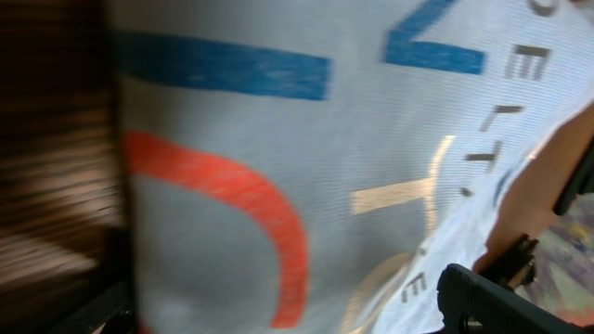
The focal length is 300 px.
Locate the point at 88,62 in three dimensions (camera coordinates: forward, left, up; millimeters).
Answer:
(64, 45, 23)

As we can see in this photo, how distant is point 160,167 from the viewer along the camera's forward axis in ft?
0.26

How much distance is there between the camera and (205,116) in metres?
0.08

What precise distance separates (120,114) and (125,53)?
15 mm

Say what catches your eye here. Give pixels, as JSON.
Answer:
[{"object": "red curve", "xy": [251, 213]}]

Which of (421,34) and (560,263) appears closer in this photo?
(421,34)

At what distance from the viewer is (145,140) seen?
0.246 ft

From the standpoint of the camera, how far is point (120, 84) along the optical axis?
0.227ft

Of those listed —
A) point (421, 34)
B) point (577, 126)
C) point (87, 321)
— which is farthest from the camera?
point (577, 126)

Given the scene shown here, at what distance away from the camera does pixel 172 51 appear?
69 mm

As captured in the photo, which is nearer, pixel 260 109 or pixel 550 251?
pixel 260 109

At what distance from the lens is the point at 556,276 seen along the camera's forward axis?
2.460ft

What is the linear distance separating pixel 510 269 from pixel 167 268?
0.47 metres

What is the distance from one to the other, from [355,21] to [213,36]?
0.05m

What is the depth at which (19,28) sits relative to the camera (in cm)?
5.6

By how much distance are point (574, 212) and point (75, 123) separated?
3.139ft

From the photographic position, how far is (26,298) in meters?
0.08

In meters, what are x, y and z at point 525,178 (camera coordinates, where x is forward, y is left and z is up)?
(0.321, -0.246, -0.012)
